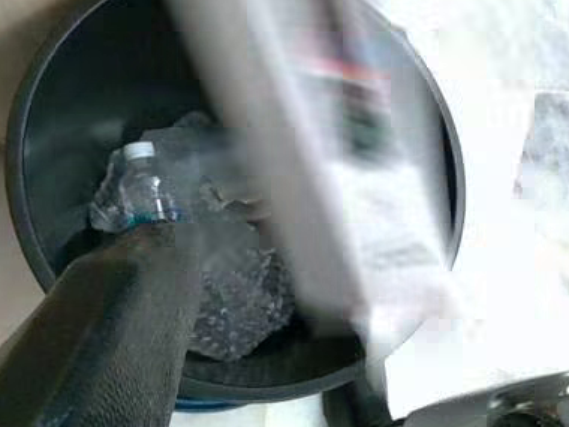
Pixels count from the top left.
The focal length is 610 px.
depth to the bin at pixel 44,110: 0.384 metres
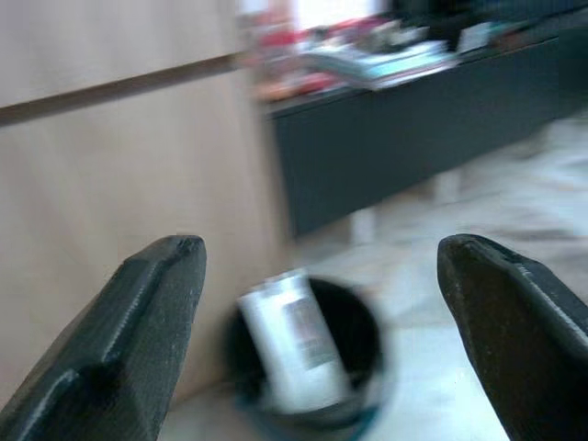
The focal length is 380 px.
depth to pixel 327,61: 0.962 metres
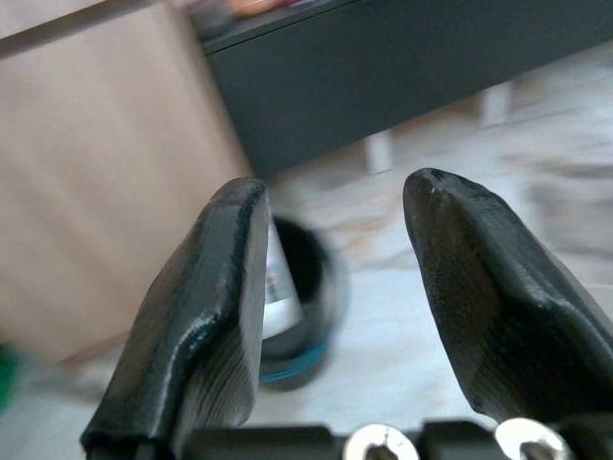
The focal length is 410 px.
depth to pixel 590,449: 0.062 metres
